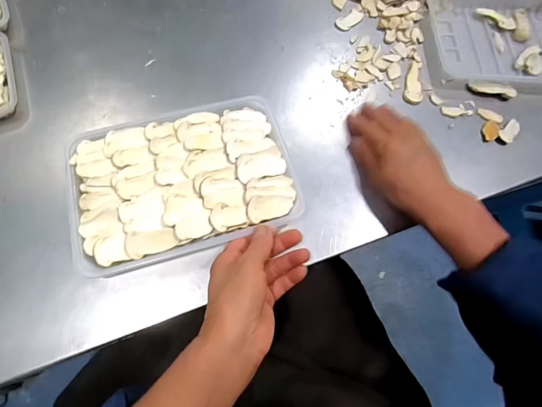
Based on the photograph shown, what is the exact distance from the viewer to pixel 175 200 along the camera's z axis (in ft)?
1.063

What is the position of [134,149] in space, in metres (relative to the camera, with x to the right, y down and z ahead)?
(-0.150, -0.060, 0.341)

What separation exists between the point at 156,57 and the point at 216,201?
23.1 cm

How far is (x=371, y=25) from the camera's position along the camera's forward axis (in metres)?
0.459

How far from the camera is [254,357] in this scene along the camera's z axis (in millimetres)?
257

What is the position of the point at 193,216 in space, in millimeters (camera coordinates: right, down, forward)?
(-79, 12, 321)

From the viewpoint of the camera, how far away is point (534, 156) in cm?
41.1

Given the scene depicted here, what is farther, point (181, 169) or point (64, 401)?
point (64, 401)

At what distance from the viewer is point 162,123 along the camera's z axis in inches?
14.13

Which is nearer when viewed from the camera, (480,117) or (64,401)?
(480,117)

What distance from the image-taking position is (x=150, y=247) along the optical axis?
31.3 centimetres

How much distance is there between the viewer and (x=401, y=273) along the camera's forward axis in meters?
1.063

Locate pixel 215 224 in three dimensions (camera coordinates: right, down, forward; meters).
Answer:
(-0.058, 0.020, 0.327)

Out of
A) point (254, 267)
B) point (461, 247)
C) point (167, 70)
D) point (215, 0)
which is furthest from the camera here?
point (215, 0)

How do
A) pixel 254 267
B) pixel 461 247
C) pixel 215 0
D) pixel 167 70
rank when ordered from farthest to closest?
pixel 215 0, pixel 167 70, pixel 461 247, pixel 254 267

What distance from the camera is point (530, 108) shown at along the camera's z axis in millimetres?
423

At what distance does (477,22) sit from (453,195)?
322 millimetres

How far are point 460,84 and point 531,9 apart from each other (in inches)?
7.51

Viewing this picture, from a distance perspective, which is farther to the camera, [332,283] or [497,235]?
[332,283]

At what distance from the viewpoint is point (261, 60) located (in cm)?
43.0

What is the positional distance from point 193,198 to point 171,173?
3.8 centimetres

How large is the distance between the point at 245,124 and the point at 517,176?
1.070 ft

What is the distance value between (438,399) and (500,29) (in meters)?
0.939
